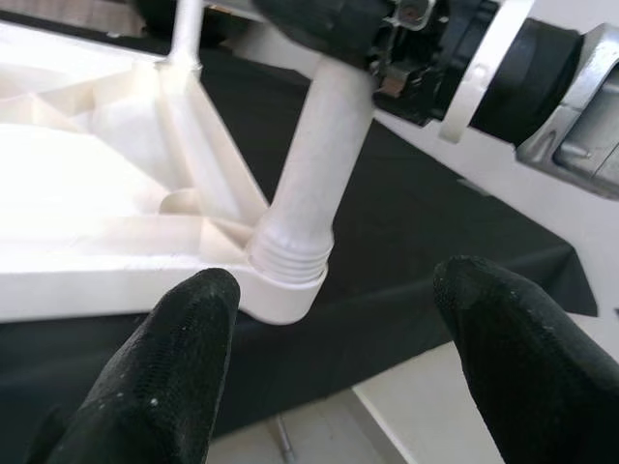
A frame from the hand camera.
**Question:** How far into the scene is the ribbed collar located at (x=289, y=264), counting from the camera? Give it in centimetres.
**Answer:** approx. 25.5 cm

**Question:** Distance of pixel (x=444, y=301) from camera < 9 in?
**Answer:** yes

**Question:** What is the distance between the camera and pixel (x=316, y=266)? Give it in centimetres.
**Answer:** approx. 26.6 cm

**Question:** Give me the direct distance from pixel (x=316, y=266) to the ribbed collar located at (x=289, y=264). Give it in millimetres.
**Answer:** approx. 21 mm

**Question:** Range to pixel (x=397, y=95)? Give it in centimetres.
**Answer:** approx. 18.1 cm

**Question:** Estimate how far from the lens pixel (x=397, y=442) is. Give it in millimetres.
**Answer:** approx. 887 mm

